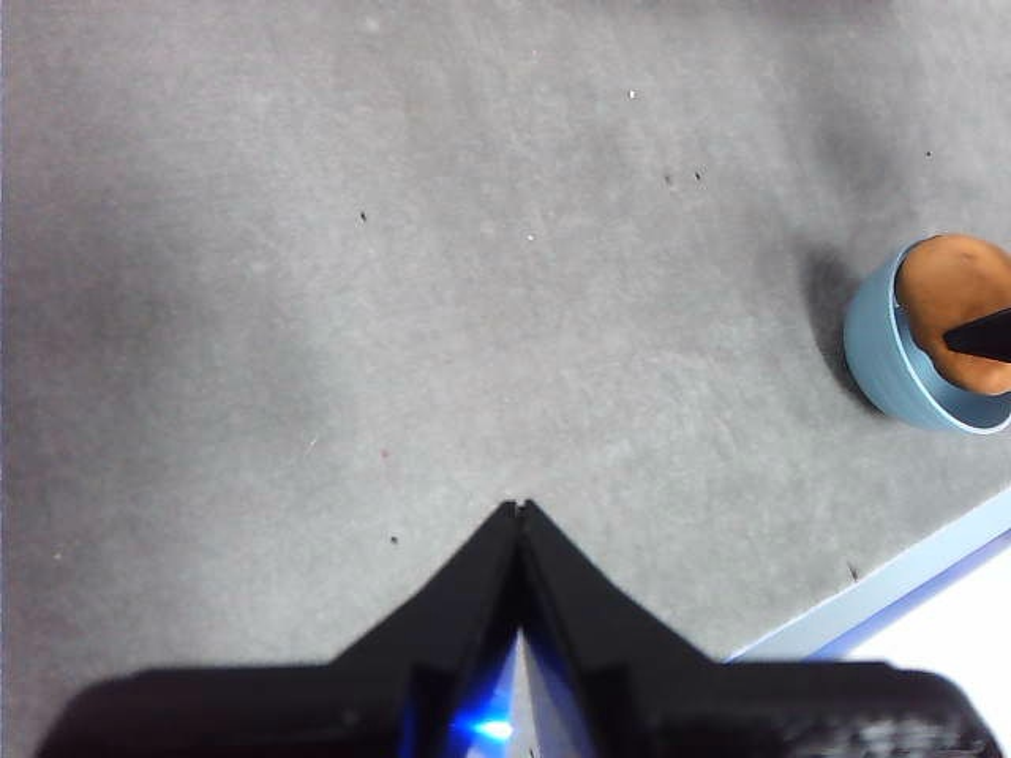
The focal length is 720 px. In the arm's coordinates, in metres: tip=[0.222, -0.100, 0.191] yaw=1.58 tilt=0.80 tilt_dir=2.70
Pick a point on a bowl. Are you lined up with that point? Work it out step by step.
Bowl: pixel (882, 338)
Going straight down, the gripper lands at: (325, 602)
Gap right in the picture ≈ 0.293 m
Gap up in the picture ≈ 0.147 m
Picture right, in the arm's axes = (cos(yaw), sin(yaw)) = (cos(1.58), sin(1.58)) = (-0.009, 1.000)
Picture up, in the arm's axes = (-sin(yaw), cos(yaw)) = (-1.000, -0.009)
Move = gap right · picture right + gap up · picture up = 0.293 · (-0.009, 1.000) + 0.147 · (-1.000, -0.009) = (-0.150, 0.292) m
New position = tip + move = (0.222, -0.100) + (-0.150, 0.292) = (0.072, 0.192) m
Distance to move = √((-0.150)² + 0.292²) = 0.328 m
Lined up (within 0.02 m)? 0.328 ≥ 0.02, so no
